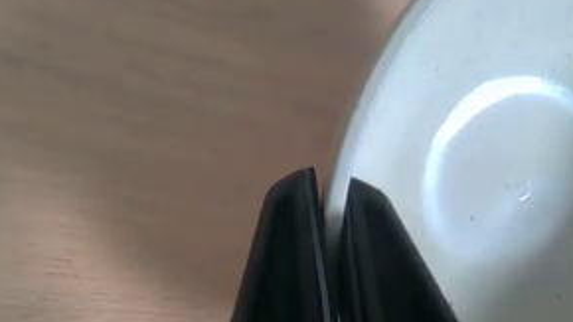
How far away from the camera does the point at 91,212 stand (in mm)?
141

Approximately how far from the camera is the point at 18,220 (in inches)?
5.19

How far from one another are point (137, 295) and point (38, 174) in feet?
0.112

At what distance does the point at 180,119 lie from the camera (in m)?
0.159

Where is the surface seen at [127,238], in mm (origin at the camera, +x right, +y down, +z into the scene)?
(-36, 18, 144)

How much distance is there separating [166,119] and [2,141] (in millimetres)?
38

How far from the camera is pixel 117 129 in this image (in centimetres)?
14.9

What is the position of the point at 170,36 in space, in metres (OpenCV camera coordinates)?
(-0.029, -0.031, 0.164)

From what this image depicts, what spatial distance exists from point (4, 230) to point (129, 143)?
0.034 meters

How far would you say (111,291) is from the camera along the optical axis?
0.458ft

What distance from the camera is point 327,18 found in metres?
0.196

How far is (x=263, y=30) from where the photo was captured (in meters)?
0.181

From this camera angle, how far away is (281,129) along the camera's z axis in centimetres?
17.8

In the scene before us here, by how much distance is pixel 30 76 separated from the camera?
5.57 inches

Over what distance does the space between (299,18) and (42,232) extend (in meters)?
0.096

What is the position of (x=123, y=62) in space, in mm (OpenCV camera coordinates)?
(-39, -23, 155)
